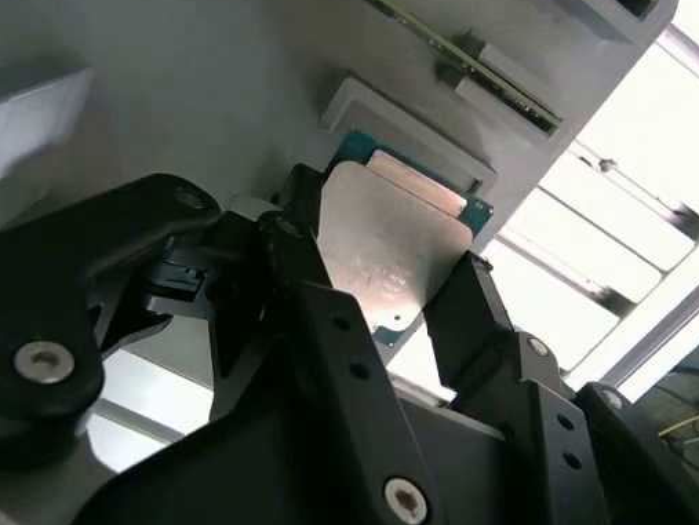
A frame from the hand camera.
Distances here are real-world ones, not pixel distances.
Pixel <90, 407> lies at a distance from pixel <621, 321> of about 21.2cm.
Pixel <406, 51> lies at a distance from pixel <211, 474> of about 14.0cm.
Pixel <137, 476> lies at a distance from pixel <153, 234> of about 4.4cm.
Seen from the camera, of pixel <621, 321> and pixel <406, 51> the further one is pixel <621, 321>.
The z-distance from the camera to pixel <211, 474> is 6.3cm.
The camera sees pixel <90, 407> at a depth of 6.2cm.
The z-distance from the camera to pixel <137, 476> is 6.0cm.
